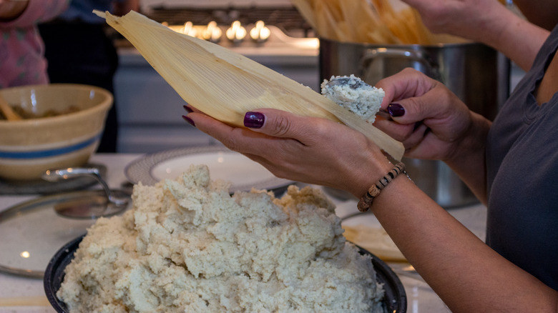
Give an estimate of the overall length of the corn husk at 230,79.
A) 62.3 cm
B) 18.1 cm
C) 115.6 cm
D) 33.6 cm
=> D
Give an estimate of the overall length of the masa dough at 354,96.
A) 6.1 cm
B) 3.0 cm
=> A
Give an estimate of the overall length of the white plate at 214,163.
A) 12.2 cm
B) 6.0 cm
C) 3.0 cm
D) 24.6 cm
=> D
